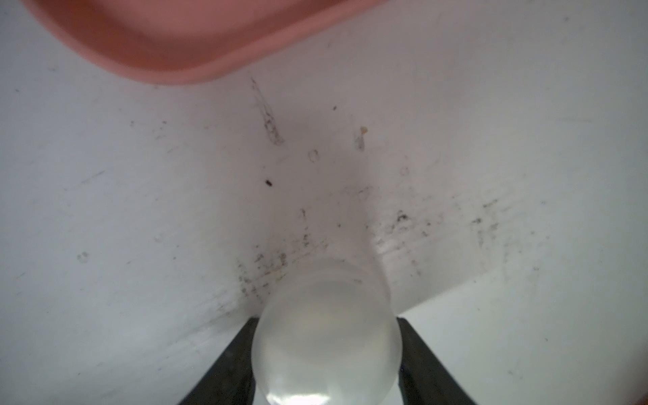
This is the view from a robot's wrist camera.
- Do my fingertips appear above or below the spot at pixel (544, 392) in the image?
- above
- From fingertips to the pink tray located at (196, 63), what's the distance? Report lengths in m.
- 0.100 m
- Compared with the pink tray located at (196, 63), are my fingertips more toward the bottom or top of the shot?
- bottom
